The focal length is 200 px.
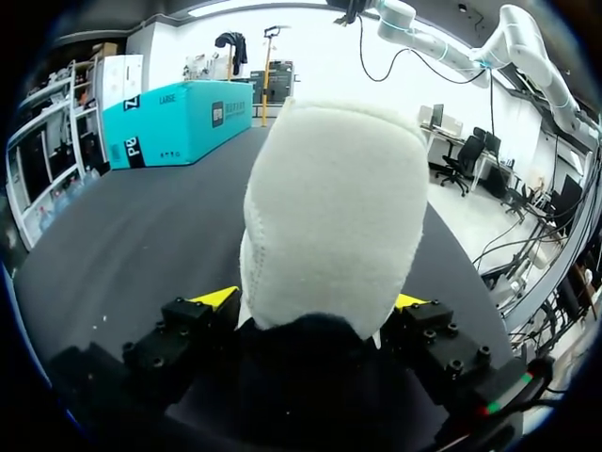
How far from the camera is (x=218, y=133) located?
1.278ft

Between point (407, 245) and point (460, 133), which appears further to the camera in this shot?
point (460, 133)

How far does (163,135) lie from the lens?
0.869 feet

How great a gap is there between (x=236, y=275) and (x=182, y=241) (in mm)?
69

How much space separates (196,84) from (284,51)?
2856 millimetres

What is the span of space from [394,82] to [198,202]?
3384 mm

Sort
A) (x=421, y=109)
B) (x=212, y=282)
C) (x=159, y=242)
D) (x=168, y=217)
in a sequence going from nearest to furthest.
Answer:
(x=212, y=282), (x=159, y=242), (x=168, y=217), (x=421, y=109)

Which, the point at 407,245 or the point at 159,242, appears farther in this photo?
the point at 159,242

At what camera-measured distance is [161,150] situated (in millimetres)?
282

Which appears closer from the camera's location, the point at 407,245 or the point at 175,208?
the point at 407,245

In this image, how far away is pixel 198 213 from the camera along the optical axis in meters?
0.20

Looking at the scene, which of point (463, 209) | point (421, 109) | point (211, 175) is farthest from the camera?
point (421, 109)

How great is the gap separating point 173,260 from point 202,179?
0.533 ft

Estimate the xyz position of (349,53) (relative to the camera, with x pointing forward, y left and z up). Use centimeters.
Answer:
(209.1, -60.5, 242.9)

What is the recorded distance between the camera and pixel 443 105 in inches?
77.76

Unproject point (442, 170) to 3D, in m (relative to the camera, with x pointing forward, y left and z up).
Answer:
(2.928, -2.447, 0.883)

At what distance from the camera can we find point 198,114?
0.930 feet

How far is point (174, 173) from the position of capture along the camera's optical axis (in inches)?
10.92

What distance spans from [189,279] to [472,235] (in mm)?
2308

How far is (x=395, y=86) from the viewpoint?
2.40 m

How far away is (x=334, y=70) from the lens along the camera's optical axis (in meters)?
2.28

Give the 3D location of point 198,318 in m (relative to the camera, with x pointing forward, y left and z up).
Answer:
(0.061, 0.042, -0.039)

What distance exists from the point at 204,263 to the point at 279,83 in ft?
9.02
